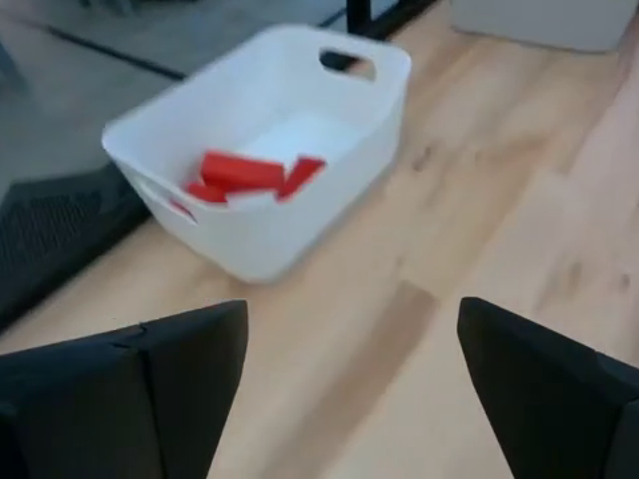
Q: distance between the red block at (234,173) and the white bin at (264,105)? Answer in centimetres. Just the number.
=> 9.2
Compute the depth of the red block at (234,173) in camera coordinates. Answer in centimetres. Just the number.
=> 33.7
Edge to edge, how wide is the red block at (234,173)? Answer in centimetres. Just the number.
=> 2.8
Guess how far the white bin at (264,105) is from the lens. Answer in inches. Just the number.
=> 15.5
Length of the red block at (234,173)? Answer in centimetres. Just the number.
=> 6.5
